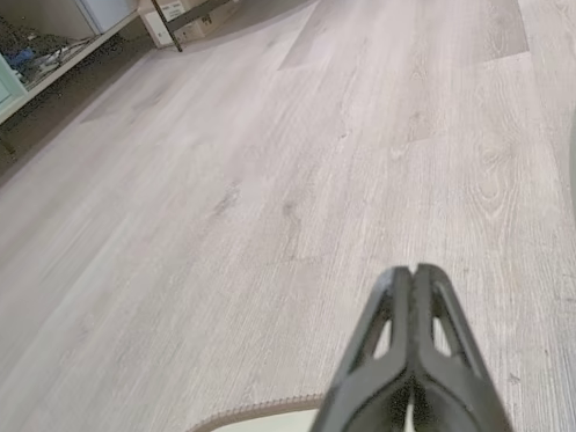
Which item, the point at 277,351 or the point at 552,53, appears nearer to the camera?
the point at 277,351

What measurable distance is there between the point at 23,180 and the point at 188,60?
2.358ft

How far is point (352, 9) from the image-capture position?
199.0 cm

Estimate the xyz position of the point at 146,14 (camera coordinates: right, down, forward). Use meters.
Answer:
(-0.540, -0.792, 2.394)

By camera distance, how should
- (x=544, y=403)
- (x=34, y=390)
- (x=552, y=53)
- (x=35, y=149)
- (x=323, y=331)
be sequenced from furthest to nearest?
(x=35, y=149)
(x=552, y=53)
(x=34, y=390)
(x=323, y=331)
(x=544, y=403)

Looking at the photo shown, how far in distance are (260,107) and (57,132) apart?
0.86 metres

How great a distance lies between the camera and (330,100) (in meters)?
1.44

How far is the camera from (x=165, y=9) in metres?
2.33

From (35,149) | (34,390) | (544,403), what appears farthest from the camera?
(35,149)

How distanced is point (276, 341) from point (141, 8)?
1.92m

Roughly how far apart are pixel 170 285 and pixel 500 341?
60.1 centimetres

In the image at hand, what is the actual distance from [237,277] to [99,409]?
269mm

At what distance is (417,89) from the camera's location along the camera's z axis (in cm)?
129.0

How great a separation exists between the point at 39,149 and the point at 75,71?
87.2 centimetres

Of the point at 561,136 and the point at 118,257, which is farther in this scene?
the point at 118,257

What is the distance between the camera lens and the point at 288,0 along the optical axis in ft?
7.89

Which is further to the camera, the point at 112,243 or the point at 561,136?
the point at 112,243

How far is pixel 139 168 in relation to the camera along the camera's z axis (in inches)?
61.55

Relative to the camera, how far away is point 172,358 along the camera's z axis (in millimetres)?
912

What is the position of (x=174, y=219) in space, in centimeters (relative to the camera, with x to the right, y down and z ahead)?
(-22.3, 0.7, 126.1)

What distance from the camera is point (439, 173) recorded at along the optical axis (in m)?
0.99

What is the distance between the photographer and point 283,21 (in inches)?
86.20

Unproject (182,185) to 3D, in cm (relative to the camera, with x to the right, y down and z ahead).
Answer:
(-22.8, -6.8, 137.7)
